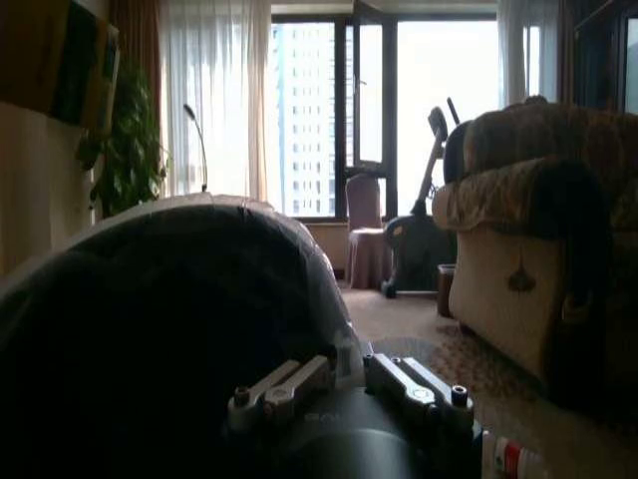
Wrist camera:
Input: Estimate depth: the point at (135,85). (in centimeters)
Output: 278.9 centimeters
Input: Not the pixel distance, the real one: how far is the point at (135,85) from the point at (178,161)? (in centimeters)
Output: 82.3 centimeters
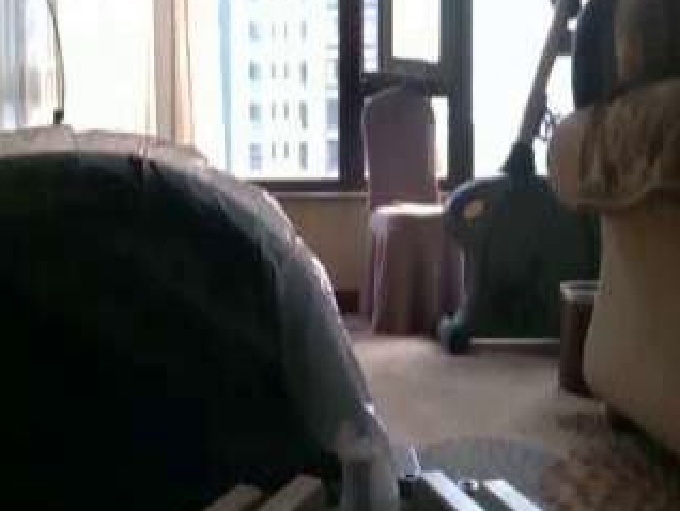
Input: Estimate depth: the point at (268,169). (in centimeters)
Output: 366.9 centimeters
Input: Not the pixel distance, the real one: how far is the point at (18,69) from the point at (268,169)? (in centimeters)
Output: 133.1 centimeters
